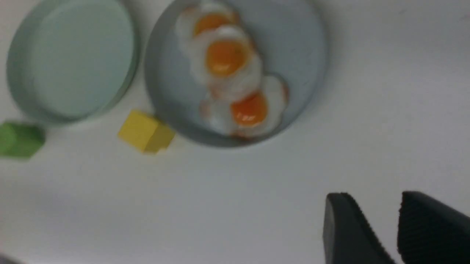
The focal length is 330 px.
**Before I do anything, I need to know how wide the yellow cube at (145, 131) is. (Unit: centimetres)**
around 4.9 cm

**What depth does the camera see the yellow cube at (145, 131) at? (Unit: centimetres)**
around 32.5 cm

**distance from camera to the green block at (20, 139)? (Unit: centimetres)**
around 37.7 cm

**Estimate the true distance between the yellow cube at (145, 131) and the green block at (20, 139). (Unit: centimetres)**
around 16.4 cm

